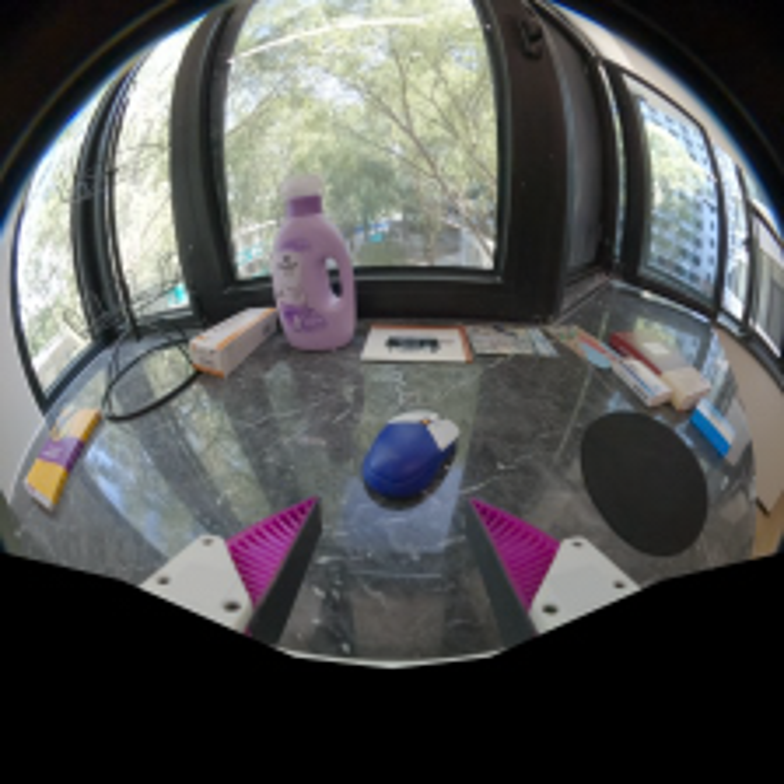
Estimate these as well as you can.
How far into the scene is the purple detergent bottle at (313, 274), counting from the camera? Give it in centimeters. 40.6 centimeters.
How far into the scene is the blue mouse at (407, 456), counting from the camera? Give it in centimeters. 25.2 centimeters.
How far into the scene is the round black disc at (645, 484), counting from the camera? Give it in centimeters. 23.1 centimeters.
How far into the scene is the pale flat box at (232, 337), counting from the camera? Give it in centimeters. 42.6 centimeters.
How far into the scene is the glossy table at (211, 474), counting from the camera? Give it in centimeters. 27.5 centimeters.
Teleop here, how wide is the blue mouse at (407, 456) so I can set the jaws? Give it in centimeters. 6.5 centimeters.
